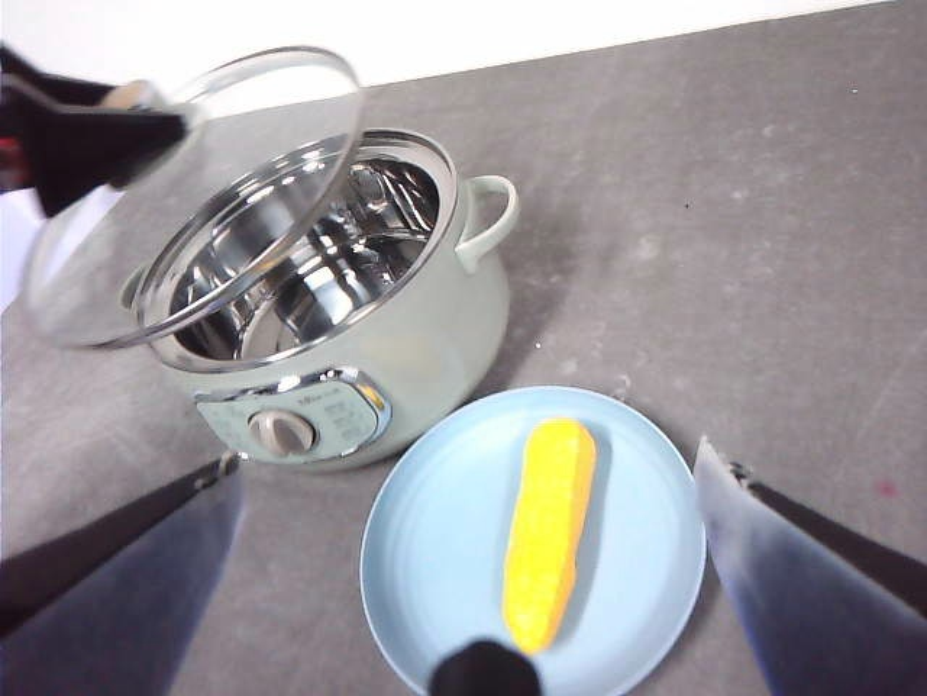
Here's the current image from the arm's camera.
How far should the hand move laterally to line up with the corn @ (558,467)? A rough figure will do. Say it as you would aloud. Right by five centimetres
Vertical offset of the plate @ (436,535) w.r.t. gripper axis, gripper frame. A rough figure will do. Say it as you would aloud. Down by nineteen centimetres
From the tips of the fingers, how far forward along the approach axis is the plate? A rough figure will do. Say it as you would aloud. Twenty-two centimetres
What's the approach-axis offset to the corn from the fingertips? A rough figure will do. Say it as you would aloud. Twenty-one centimetres
